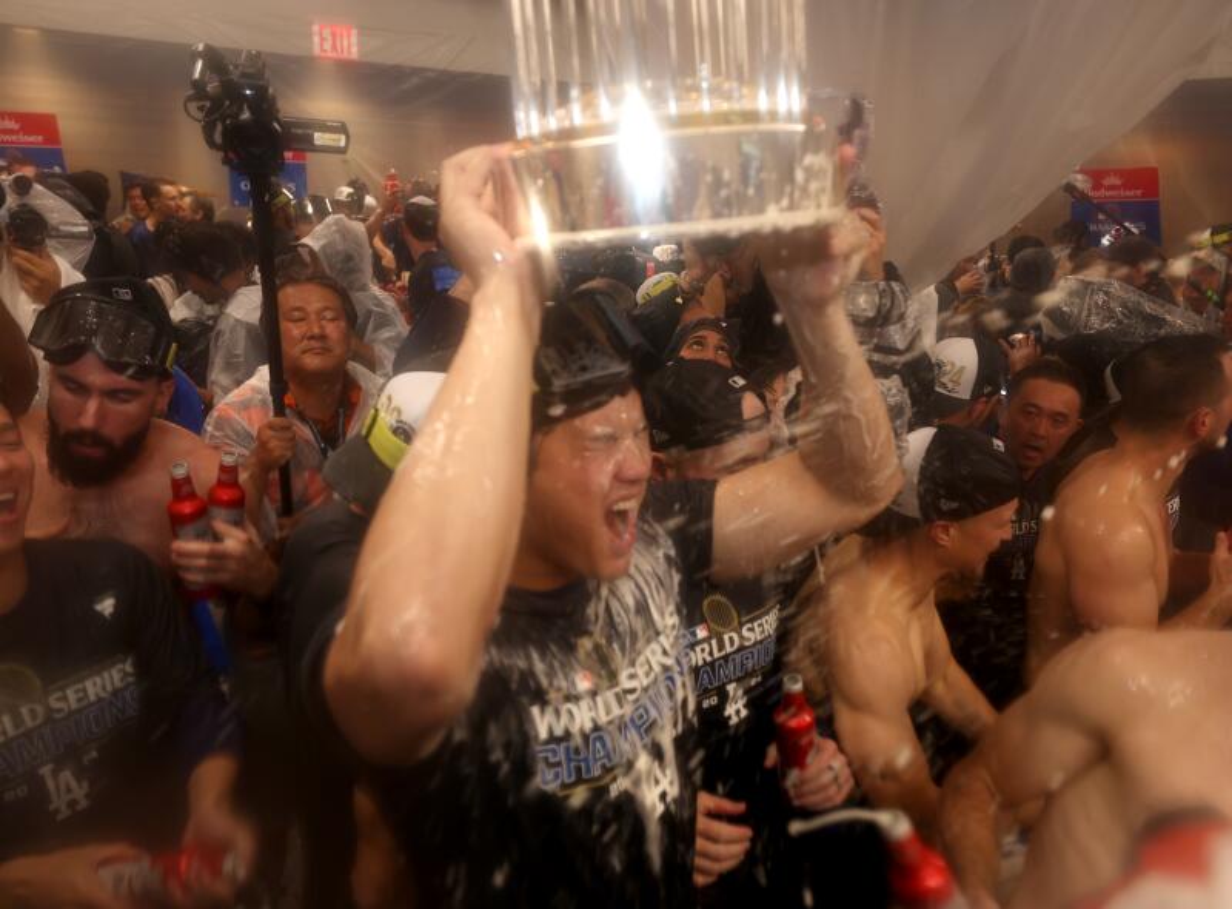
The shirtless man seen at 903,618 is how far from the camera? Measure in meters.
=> 2.134 meters, roughly.
